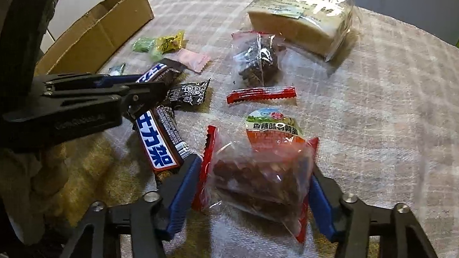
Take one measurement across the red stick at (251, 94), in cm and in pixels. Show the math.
Actual size: about 5.6 cm
Opposite edges: (226, 97), (296, 90)
Apparent size = sqrt((296 - 226)^2 + (97 - 90)^2) = 70 px
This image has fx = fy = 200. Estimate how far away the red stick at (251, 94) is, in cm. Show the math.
Distance from the camera = focal length * actual size / apparent size = 200 * 5.6 / 70 = 16.0 cm
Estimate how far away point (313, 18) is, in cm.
17.1
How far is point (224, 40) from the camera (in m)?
0.216
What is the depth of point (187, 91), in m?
0.164
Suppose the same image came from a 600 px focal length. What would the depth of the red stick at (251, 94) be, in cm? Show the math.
Distance from the camera = focal length * actual size / apparent size = 600 * 5.6 / 70 = 48.0 cm
